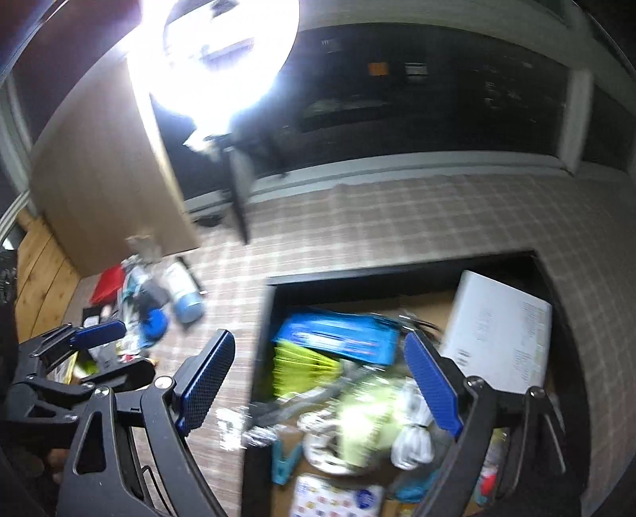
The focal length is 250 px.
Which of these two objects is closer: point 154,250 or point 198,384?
point 198,384

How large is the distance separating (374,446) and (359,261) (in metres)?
0.235

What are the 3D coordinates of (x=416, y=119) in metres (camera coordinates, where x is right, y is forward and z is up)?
(0.195, 0.401, 0.291)

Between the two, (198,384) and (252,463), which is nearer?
(198,384)

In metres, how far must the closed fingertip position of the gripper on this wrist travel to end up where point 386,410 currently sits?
0.119

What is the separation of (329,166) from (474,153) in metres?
0.334

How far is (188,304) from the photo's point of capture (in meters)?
0.312

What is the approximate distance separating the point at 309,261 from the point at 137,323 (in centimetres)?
32.3

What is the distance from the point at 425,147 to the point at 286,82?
0.312 meters

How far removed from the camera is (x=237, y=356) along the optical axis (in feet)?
0.916

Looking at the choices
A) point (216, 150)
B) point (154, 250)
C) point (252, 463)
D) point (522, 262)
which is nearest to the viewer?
point (252, 463)

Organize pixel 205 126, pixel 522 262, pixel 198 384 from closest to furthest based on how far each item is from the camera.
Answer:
pixel 198 384 → pixel 522 262 → pixel 205 126

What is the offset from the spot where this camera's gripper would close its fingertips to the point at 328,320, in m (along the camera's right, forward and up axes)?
(0.010, 0.147, -0.027)

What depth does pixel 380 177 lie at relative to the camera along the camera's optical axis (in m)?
0.450

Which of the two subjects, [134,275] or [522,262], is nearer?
[522,262]

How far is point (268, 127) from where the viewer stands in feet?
1.395

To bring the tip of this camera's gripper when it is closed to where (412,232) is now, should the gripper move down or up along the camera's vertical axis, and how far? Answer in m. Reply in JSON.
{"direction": "up", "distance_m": 0.084}

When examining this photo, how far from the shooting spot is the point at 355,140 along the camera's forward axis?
1.466 ft

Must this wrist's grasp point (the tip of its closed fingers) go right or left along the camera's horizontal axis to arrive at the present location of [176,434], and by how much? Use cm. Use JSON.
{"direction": "left", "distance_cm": 4.0}

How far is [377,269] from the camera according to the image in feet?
0.868

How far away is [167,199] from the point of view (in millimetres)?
370

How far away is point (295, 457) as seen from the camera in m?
0.182

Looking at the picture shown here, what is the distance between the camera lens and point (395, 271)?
0.259 m

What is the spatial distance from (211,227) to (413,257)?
0.385 m

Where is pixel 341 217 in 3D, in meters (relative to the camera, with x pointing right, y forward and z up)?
(0.037, 0.399, 0.078)

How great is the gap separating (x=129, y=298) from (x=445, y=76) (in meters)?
0.748

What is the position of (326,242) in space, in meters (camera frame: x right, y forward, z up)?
(0.011, 0.371, 0.034)
